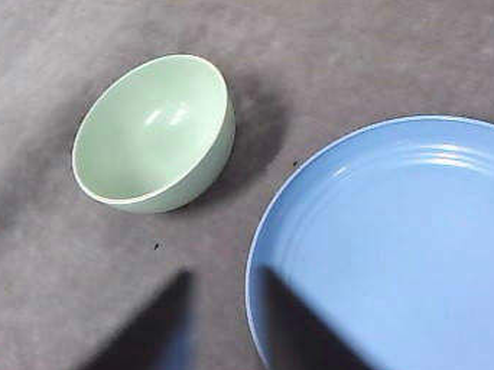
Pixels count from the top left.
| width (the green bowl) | 13.1 cm |
